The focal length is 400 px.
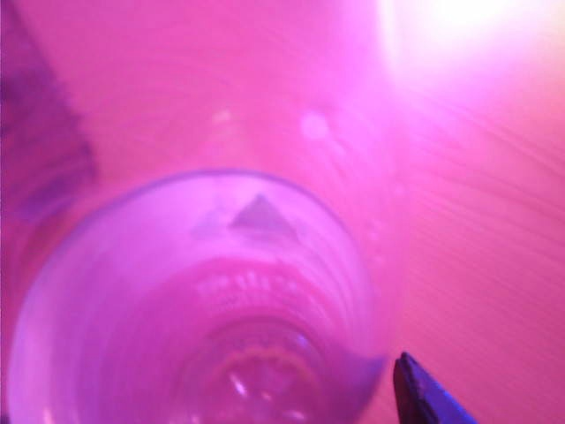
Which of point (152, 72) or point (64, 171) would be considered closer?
point (64, 171)

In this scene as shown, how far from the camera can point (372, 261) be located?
21.6 cm

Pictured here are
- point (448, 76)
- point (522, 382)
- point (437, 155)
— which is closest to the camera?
point (522, 382)

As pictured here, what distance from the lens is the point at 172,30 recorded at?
1.143 ft

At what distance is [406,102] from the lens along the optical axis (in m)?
0.281

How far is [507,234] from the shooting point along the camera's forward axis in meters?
0.219

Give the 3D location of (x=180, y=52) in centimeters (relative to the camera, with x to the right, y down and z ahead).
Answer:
(-8.8, -12.9, 33.0)

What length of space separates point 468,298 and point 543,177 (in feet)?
0.314

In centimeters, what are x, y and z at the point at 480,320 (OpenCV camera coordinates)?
(9.3, 5.3, 19.5)

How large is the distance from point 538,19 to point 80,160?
366 millimetres

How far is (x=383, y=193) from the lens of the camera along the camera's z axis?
0.787 ft

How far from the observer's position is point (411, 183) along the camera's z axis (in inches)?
9.54

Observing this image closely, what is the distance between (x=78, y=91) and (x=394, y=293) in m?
0.276

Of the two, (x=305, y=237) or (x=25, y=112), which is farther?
(x=25, y=112)

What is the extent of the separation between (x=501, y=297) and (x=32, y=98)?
0.347 meters

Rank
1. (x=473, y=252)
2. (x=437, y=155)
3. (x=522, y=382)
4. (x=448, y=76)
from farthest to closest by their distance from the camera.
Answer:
(x=448, y=76) → (x=437, y=155) → (x=473, y=252) → (x=522, y=382)

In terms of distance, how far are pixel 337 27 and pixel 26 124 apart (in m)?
0.251

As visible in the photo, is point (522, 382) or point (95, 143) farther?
point (95, 143)

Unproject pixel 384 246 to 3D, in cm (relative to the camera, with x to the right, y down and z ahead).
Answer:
(5.3, 1.9, 22.0)

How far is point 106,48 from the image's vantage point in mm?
339

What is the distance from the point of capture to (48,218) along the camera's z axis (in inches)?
9.60

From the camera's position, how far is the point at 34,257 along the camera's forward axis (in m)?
0.232

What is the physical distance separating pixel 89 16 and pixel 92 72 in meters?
0.086
